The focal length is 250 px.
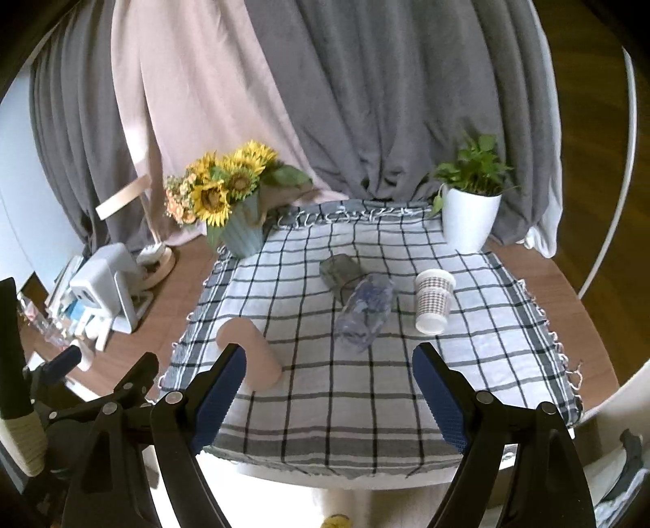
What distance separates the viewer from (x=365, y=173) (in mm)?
617

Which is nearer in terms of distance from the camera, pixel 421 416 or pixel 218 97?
pixel 421 416

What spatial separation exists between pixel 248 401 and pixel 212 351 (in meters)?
0.130

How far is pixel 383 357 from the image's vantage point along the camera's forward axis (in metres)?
0.368

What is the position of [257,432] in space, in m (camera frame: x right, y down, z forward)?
(-0.099, 0.216, 0.297)

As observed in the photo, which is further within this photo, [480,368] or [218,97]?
[218,97]

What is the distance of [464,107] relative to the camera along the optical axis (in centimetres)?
40.6

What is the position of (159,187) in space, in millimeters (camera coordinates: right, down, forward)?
(-561, -305, 657)

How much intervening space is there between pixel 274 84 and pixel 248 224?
1.288ft

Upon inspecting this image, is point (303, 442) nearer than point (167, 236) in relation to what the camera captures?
Yes

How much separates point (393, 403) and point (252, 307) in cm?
31.6

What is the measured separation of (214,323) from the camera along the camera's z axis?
460 millimetres

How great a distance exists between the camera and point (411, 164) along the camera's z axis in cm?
54.4

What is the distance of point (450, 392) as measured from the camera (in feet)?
0.245

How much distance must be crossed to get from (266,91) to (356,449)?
2.538 feet

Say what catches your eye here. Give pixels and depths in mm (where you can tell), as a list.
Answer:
- dark glass [339,270]
- clear plastic cup [366,311]
- sunflower vase [240,232]: 562 mm
- white plant pot [467,223]: 472 mm
- patterned paper cup [433,303]: 365 mm

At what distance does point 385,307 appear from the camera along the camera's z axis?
379 mm

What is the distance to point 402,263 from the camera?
0.527m
